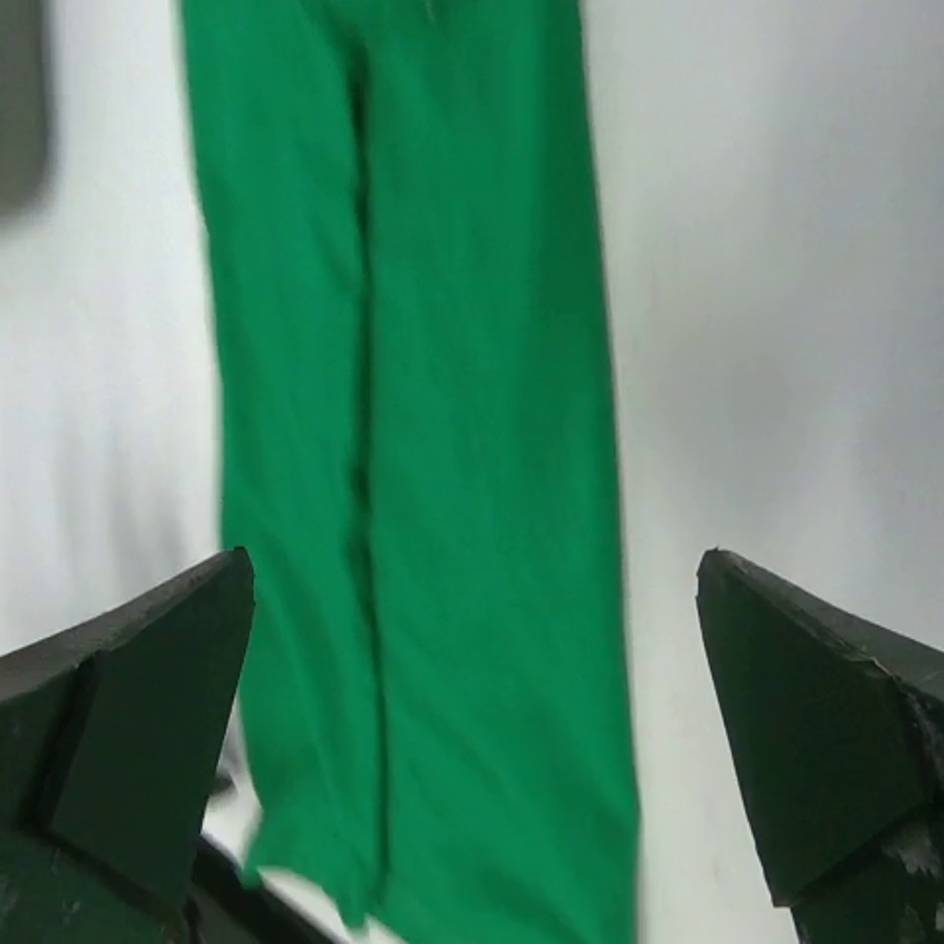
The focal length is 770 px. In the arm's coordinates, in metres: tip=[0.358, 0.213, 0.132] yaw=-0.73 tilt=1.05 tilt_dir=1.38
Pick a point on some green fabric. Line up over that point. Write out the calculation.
Green fabric: pixel (396, 177)
Where the gripper would land: (725, 506)
Offset right in the picture ≈ -0.113 m
Offset up in the picture ≈ 0.116 m
Picture right, in the arm's axes = (cos(yaw), sin(yaw)) = (cos(-0.73), sin(-0.73)) = (0.745, -0.667)
Picture up, in the arm's axes = (-sin(yaw), cos(yaw)) = (0.667, 0.745)
Move = offset right × picture right + offset up × picture up = -0.113 × (0.745, -0.667) + 0.116 × (0.667, 0.745) = (-0.007, 0.162) m
New position = tip + move = (0.358, 0.213) + (-0.007, 0.162) = (0.351, 0.375) m
Distance to move = √((-0.007)² + 0.162²) = 0.162 m
Already lined up (within 0.02 m)? 0.162 ≥ 0.02, so no
